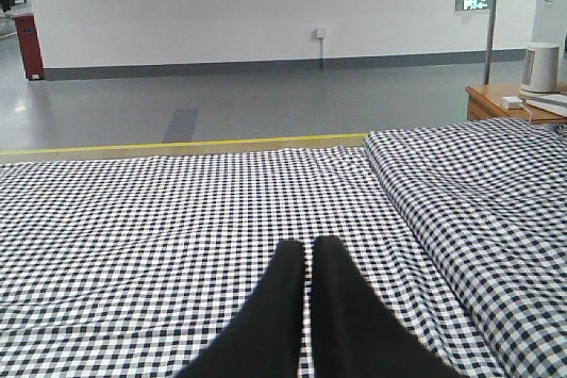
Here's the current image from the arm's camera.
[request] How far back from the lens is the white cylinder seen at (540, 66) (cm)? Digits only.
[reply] 191.6
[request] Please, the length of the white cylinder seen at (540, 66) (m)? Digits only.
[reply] 0.182
